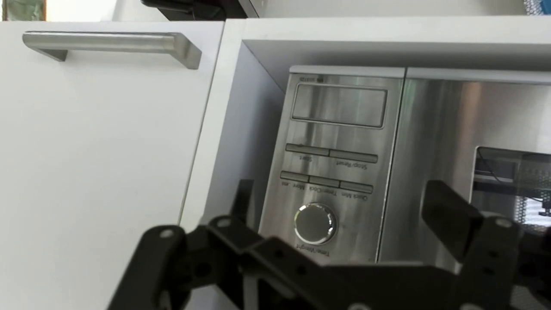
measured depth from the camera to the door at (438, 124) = 215 mm.
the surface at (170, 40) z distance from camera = 242 mm.
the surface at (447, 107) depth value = 215 mm.
